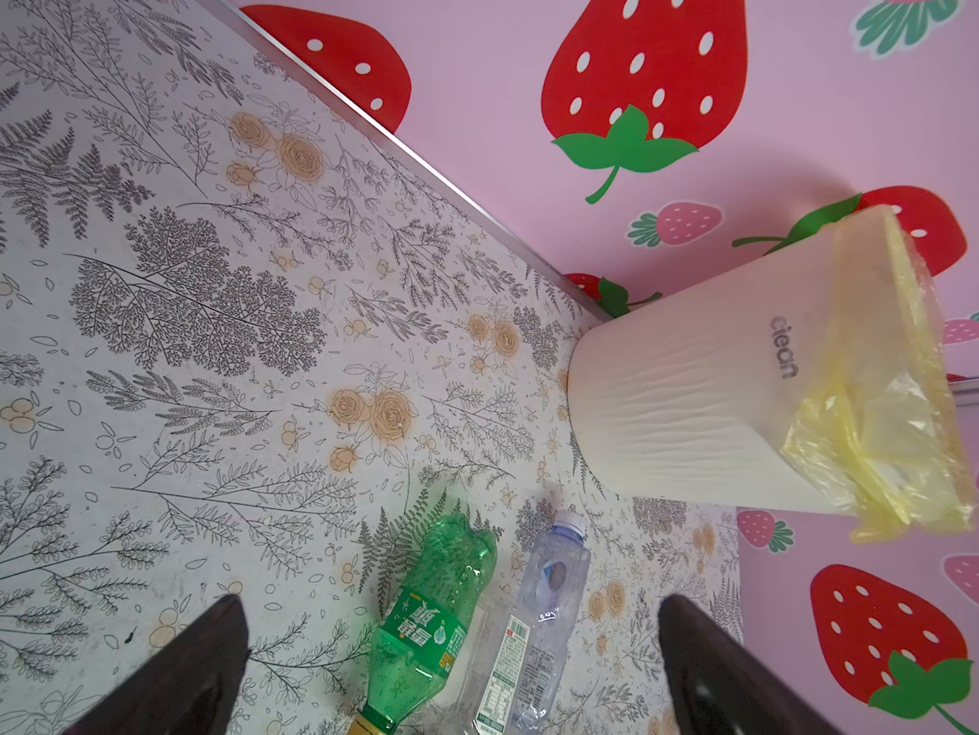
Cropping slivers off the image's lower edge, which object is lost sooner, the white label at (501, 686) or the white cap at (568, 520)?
the white label
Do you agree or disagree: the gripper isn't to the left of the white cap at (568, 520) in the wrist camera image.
disagree
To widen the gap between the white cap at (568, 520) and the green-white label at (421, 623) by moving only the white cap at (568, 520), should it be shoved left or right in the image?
right
